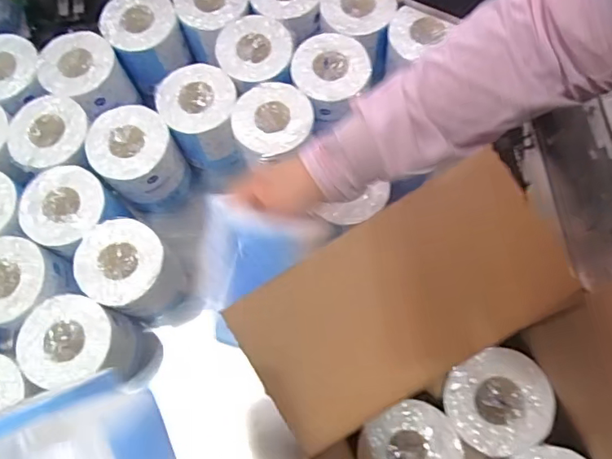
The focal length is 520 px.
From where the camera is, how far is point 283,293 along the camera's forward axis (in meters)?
0.303

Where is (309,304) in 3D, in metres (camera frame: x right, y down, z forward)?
(0.002, 0.044, 0.302)

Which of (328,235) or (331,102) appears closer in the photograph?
(328,235)

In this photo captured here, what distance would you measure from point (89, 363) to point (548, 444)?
18.13 inches

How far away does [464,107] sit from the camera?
1.266 ft

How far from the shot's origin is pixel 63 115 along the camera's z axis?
63.4 centimetres

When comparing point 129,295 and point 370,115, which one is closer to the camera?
point 370,115

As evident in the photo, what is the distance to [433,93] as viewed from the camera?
391 mm

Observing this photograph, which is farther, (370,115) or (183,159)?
(183,159)

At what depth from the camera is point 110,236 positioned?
58.5 centimetres

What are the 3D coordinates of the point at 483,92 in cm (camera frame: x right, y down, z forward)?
(13.1, -10.1, 37.8)

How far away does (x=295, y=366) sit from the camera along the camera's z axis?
0.304m

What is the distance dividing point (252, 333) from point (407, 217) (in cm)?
11.4

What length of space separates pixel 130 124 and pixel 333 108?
0.815 ft

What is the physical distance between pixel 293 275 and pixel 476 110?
197 mm

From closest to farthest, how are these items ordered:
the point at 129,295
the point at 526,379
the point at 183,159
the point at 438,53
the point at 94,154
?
the point at 438,53 → the point at 526,379 → the point at 129,295 → the point at 94,154 → the point at 183,159

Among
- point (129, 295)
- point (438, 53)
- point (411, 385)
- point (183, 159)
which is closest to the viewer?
point (411, 385)

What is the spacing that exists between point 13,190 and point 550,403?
2.032 feet

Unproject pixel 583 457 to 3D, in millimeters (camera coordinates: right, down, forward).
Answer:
(255, 210, 465)

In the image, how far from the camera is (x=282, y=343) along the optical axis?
30.4 cm

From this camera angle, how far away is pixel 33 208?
59.7 centimetres

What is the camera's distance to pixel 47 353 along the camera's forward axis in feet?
1.779

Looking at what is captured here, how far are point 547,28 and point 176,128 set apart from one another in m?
0.427
